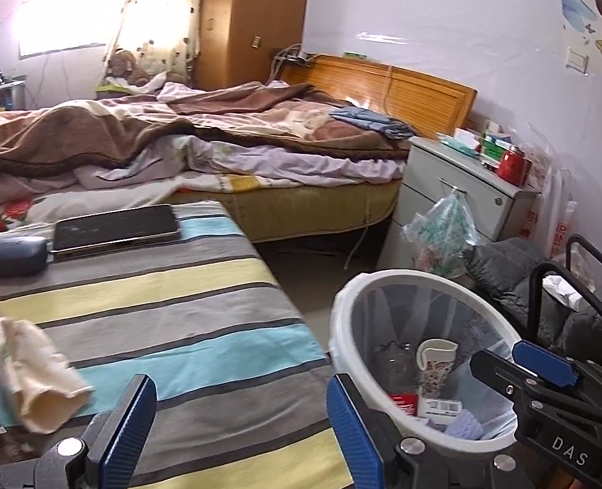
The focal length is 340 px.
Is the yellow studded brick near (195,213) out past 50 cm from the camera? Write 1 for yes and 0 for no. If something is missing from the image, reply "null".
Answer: null
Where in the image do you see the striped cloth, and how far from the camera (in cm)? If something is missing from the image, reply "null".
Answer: (160,313), 26.9 cm
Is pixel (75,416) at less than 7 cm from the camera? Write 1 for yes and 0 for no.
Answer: 0
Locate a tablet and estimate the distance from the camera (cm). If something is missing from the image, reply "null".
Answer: (116,229), 35.7 cm
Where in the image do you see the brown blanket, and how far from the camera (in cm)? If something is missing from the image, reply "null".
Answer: (82,138), 74.2 cm
